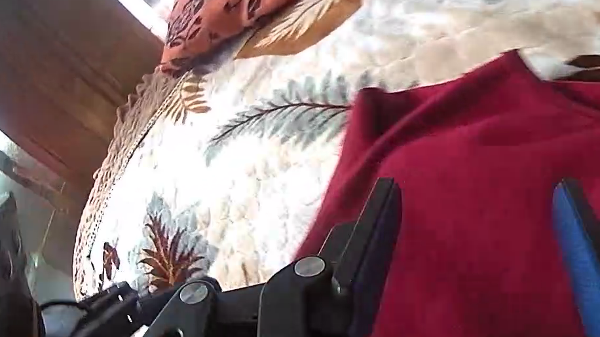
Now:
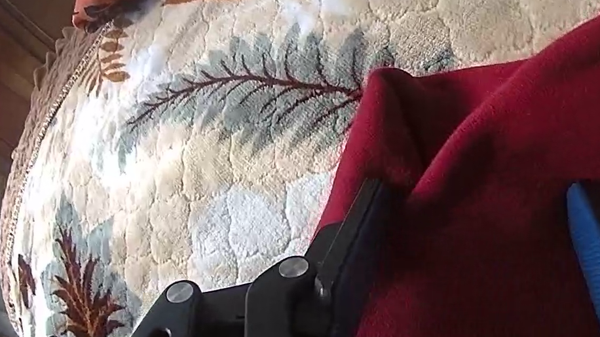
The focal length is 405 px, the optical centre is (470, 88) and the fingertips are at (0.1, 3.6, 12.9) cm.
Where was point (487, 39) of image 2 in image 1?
[438, 73]
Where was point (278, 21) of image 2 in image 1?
[319, 69]
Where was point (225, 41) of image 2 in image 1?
[284, 83]
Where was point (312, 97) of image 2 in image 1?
[339, 112]
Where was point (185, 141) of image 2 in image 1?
[258, 145]
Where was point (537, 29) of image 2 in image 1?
[467, 65]
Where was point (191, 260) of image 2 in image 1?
[258, 217]
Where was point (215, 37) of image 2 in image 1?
[277, 80]
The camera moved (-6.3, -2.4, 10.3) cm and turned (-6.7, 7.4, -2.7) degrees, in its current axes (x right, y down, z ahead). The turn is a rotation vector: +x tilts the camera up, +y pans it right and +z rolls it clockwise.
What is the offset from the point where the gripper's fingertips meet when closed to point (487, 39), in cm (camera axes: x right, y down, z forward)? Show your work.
Match in image 1: (438, 73)
Lens distortion: small
Without the rotation = (438, 73) rotated by (6.7, -7.4, 2.7) degrees = (386, 22)
Disparity in x = 386 - 487 = -101 px
Pixels from centre = 386 - 470 = -84 px
Depth = (focal length · move right - pixels from centre · move ahead) / disparity = (405 · (-6.3) - (-84) · 10.3) / (-101) = (-2551.5 - (-865.2)) / (-101) = -1686.3 / (-101) = 16.7 cm
Right of the camera = (x - centre x) · depth / focal length = (487 - 470) · 16.7 / 405 = 0.7 cm
Down from the camera = (y - centre y) · depth / focal length = (39 - 88) · 16.7 / 405 = -2.0 cm
From the fingertips = (right, down, depth) - fingertips = (0.7, -2.0, 16.7) - (0.1, 3.6, 12.9) = (0.6, -5.6, 3.8) cm
Between the fingers? no
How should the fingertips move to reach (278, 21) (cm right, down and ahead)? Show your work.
Match in image 1: (319, 69)
Lens distortion: too large to triangulate
Estimated depth ≈ 19.9 cm
Right of the camera ≈ -10.3 cm
Down from the camera ≈ -3.6 cm
From the fingertips = (right, down, depth) - fingertips = (-10.3, -3.6, 19.9) - (0.1, 3.6, 12.9) = (-10.4, -7.2, 7.0) cm
Between the fingers? no
